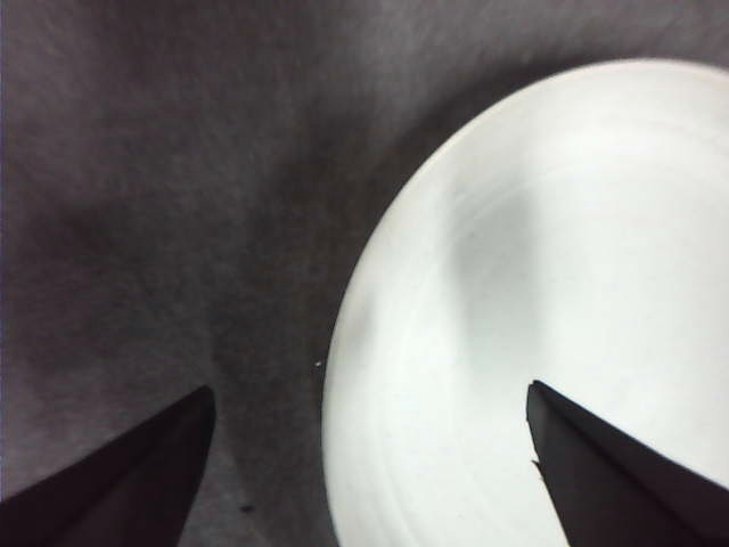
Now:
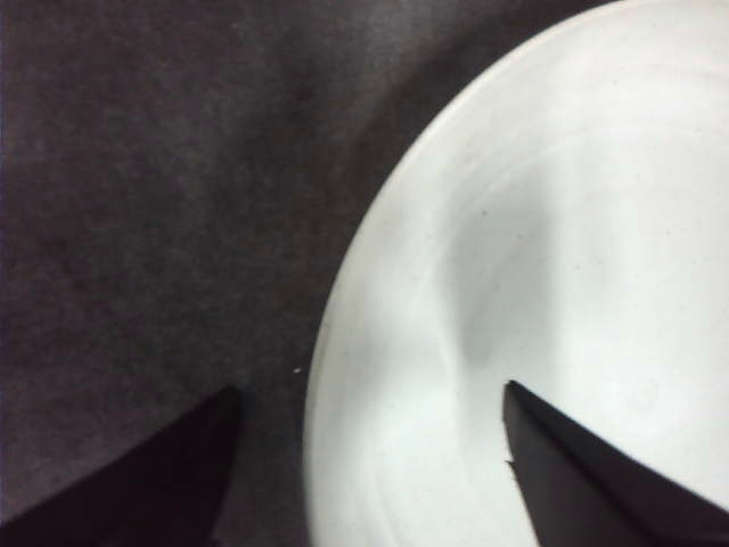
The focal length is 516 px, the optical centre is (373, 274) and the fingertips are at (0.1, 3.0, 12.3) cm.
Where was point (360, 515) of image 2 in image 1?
[370, 487]
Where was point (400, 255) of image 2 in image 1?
[401, 268]
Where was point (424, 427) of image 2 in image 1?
[426, 413]
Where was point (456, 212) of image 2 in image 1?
[449, 234]
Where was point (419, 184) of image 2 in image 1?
[415, 211]
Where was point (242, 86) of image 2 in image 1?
[278, 139]
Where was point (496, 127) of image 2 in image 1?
[476, 167]
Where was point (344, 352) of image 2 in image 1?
[355, 348]
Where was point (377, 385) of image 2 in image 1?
[384, 374]
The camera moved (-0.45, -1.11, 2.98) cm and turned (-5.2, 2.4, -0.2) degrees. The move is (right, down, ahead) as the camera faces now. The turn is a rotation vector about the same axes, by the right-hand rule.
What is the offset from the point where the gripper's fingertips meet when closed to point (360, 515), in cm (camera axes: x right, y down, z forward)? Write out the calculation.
Match in image 1: (370, 487)
Lens distortion: small
With the camera's turn undone = (370, 487) rotated by (5.2, -2.4, 0.2) degrees = (348, 434)
Disparity in y = 434 - 515 = -81 px
Pixels from centre = 434 - 274 = 160 px
Depth = (focal length * move down - pixels from centre * move ahead) / disparity = (516 * (-1.11) - 160 * 2.98) / (-81) = (-572.76 - 476.8) / (-81) = -1049.56 / (-81) = 13.0 cm
Right of the camera = (x - centre x) * depth / focal length = (360 - 373) * 13.0 / 516 = -0.3 cm
Down from the camera = (y - centre y) * depth / focal length = (515 - 274) * 13.0 / 516 = 6.1 cm
From the fingertips = (right, down, depth) - fingertips = (-0.3, 6.1, 13.0) - (0.1, 3.0, 12.3) = (-0.4, 3.1, 0.7) cm
Between the fingers? no
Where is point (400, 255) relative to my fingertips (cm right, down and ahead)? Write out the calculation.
Match in image 1: (401, 268)
Lens distortion: small
With the camera's turn undone = (401, 268) rotated by (5.2, -2.4, 0.2) degrees = (380, 221)
Disparity in y = 221 - 255 = -34 px
Pixels from centre = 221 - 274 = -53 px
Depth = (focal length * move down - pixels from centre * move ahead) / disparity = (516 * (-1.11) - (-53) * 2.98) / (-34) = (-572.76 - (-157.94)) / (-34) = -414.82 / (-34) = 12.2 cm
Right of the camera = (x - centre x) * depth / focal length = (400 - 373) * 12.2 / 516 = 0.6 cm
Down from the camera = (y - centre y) * depth / focal length = (255 - 274) * 12.2 / 516 = -0.4 cm
From the fingertips = (right, down, depth) - fingertips = (0.6, -0.4, 12.2) - (0.1, 3.0, 12.3) = (0.5, -3.4, -0.1) cm
Between the fingers? no
